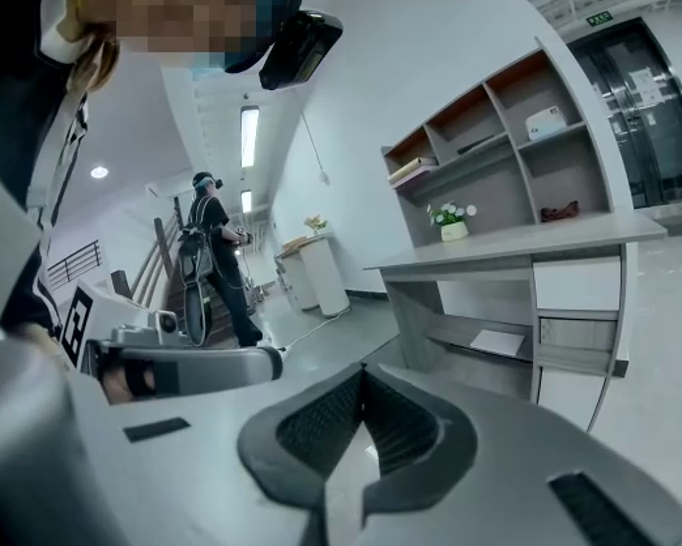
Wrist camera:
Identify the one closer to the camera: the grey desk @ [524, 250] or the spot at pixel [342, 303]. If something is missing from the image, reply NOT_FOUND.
grey desk @ [524, 250]

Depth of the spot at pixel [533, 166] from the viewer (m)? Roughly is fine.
0.5

